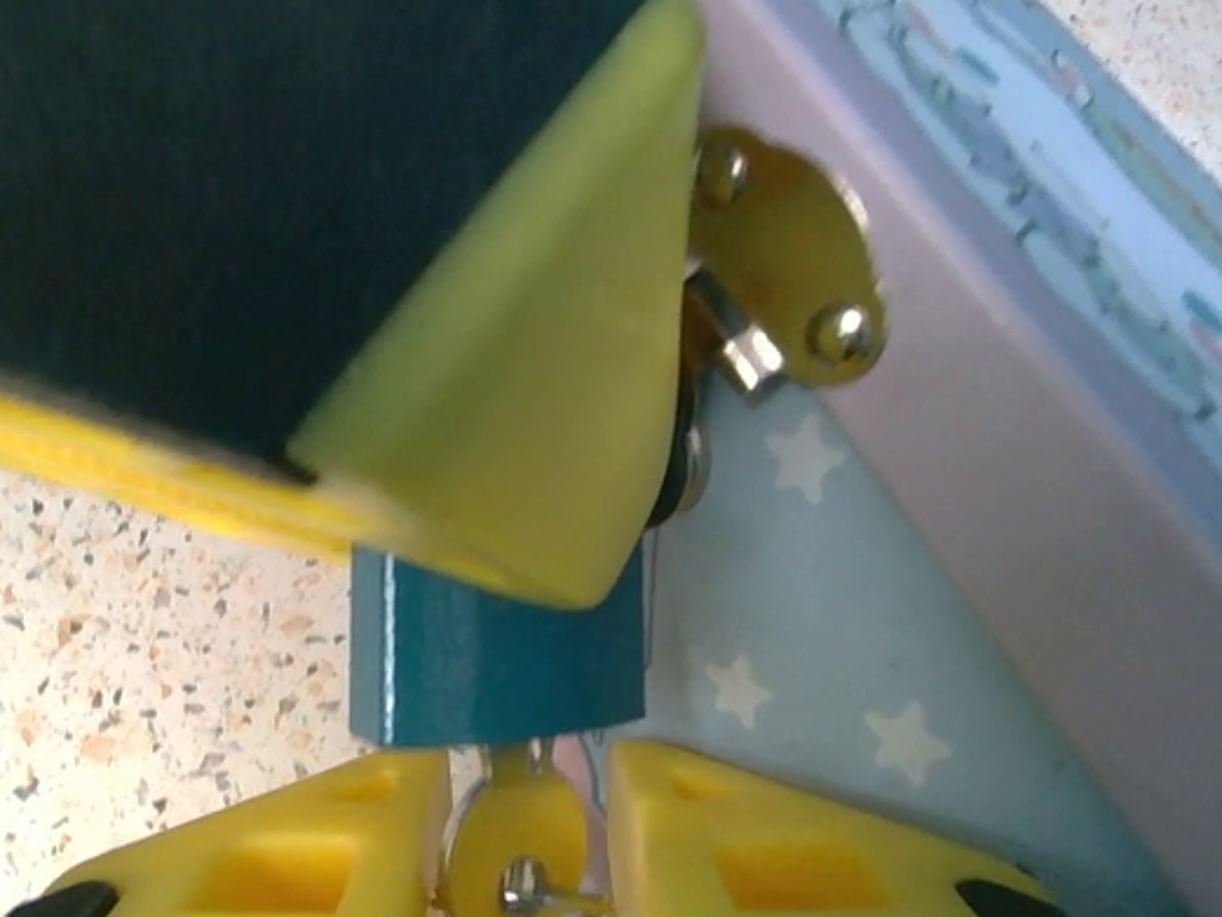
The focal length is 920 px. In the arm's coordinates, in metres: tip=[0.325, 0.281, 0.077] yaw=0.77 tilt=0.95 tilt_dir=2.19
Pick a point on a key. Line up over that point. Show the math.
Key: pixel (514, 880)
Where the gripper would land: (530, 786)
Gap right in the picture ≈ -0.005 m
Gap up in the picture ≈ -0.009 m
Picture right, in the arm's axes = (cos(yaw), sin(yaw)) = (cos(0.77), sin(0.77)) = (0.718, 0.696)
Picture up, in the arm's axes = (-sin(yaw), cos(yaw)) = (-0.696, 0.718)
Move = gap right * picture right + gap up * picture up = -0.005 * (0.718, 0.696) + (-0.009) * (-0.696, 0.718) = (0.003, -0.010) m
Goal = tip + move = (0.325, 0.281) + (0.003, -0.010) = (0.328, 0.271) m
Length of the move = sqrt(0.003^2 + (-0.010)^2) = 0.010 m
Lined up before the move (within 0.02 m)? 0.010 < 0.02, so yes
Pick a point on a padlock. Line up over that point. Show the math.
Padlock: pixel (496, 669)
Where the gripper would land: (530, 786)
Gap right in the picture ≈ -0.009 m
Gap up in the picture ≈ 0.003 m
Picture right, in the arm's axes = (cos(yaw), sin(yaw)) = (cos(0.77), sin(0.77)) = (0.718, 0.696)
Picture up, in the arm's axes = (-sin(yaw), cos(yaw)) = (-0.696, 0.718)
Move = gap right * picture right + gap up * picture up = -0.009 * (0.718, 0.696) + 0.003 * (-0.696, 0.718) = (-0.009, -0.004) m
Goal = tip + move = (0.325, 0.281) + (-0.009, -0.004) = (0.316, 0.277) m
Length of the move = sqrt((-0.009)^2 + (-0.004)^2) = 0.010 m
Lined up before the move (within 0.02 m)? 0.010 < 0.02, so yes
